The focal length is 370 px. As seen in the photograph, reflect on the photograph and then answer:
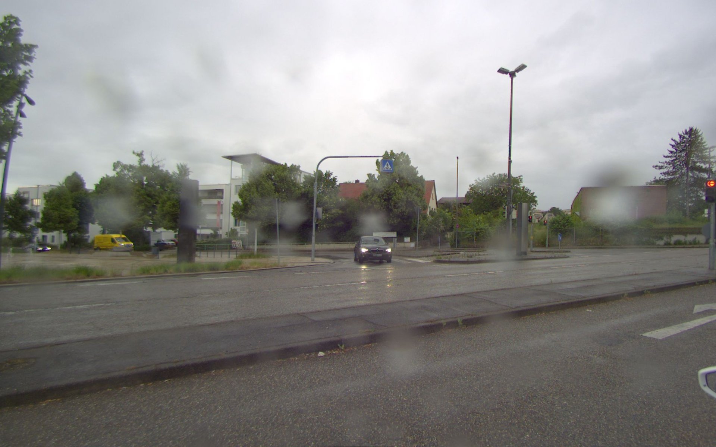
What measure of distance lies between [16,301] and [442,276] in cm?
1002

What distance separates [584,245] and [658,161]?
49935 millimetres

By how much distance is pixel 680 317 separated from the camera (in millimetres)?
6296

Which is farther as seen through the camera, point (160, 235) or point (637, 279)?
point (160, 235)

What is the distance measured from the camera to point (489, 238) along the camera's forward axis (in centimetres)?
4201

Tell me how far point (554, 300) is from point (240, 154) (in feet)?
223

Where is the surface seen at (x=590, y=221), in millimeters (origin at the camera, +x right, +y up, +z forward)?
(24516, 487, 39263)

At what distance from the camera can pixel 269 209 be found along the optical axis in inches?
1116

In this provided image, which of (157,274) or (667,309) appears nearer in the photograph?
(667,309)

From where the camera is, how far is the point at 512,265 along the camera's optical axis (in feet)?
48.6

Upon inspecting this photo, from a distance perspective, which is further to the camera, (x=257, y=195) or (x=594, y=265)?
(x=257, y=195)

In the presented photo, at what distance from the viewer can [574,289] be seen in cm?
803

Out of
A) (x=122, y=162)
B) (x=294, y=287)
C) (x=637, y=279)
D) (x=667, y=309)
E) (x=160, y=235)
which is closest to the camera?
(x=667, y=309)

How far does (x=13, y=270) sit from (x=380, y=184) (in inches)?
1346

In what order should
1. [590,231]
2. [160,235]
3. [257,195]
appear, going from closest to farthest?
[257,195], [590,231], [160,235]

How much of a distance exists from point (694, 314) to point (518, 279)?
443 centimetres

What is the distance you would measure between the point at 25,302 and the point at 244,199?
2014 cm

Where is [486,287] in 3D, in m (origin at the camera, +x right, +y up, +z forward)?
(2.84, -1.32, 8.31)

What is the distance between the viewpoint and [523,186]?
258 ft

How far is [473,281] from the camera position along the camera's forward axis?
33.2 feet

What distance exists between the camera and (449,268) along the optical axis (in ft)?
45.4

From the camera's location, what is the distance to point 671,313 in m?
6.51

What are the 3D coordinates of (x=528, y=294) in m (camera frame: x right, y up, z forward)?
(3.38, -1.33, 7.41)
